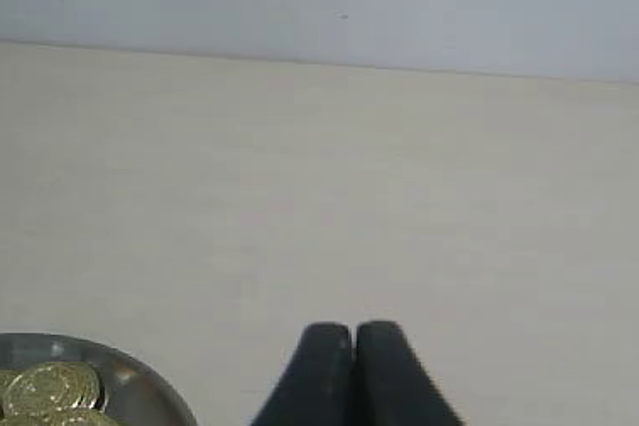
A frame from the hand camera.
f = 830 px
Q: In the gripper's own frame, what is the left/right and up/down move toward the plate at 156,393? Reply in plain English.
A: You'd move 8.6 centimetres to the left and 16.4 centimetres down.
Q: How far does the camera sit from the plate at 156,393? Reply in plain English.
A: 38.4 centimetres, roughly.
